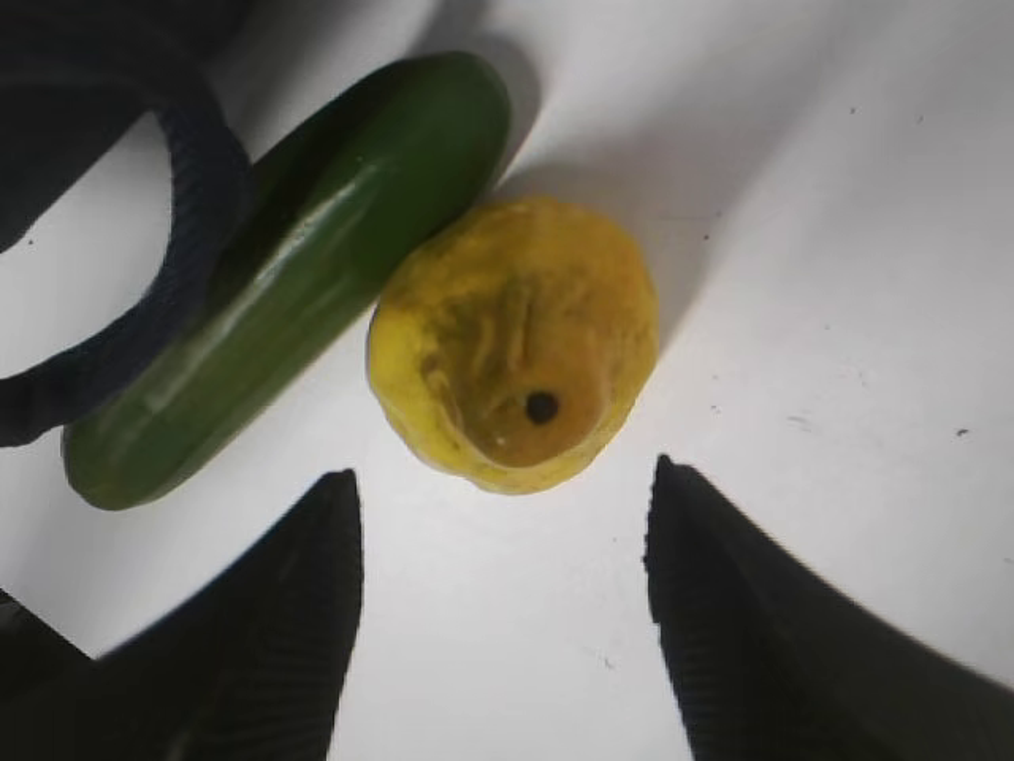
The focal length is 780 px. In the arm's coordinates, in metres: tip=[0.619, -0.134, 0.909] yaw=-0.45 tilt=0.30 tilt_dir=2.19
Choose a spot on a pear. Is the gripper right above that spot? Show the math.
Pear: pixel (517, 340)
Where the gripper would land: (545, 430)
Error right in the picture ~ -0.007 m
Error up in the picture ~ 0.015 m
Picture right, in the arm's axes = (cos(yaw), sin(yaw)) = (cos(-0.45), sin(-0.45)) = (0.900, -0.435)
Picture up, in the arm's axes = (-sin(yaw), cos(yaw)) = (0.435, 0.900)
Move = error right * picture right + error up * picture up = -0.007 * (0.900, -0.435) + 0.015 * (0.435, 0.900) = (0.000, 0.017) m
New position = tip + move = (0.619, -0.134) + (0.000, 0.017) = (0.619, -0.117) m
Distance to move = sqrt(0.000**2 + 0.017**2) = 0.017 m
Lined up (within 0.02 m)? 0.017 < 0.02, so yes
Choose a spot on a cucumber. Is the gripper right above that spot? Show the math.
Cucumber: pixel (292, 270)
Where the gripper would land: (545, 430)
Error right in the picture ~ -0.070 m
Error up in the picture ~ 0.023 m
Picture right, in the arm's axes = (cos(yaw), sin(yaw)) = (cos(-0.45), sin(-0.45)) = (0.900, -0.435)
Picture up, in the arm's axes = (-sin(yaw), cos(yaw)) = (0.435, 0.900)
Move = error right * picture right + error up * picture up = -0.070 * (0.900, -0.435) + 0.023 * (0.435, 0.900) = (-0.053, 0.051) m
New position = tip + move = (0.619, -0.134) + (-0.053, 0.051) = (0.566, -0.083) m
Distance to move = sqrt((-0.053)**2 + 0.051**2) = 0.074 m
Lined up (within 0.02 m)? 0.074 >= 0.02, so no
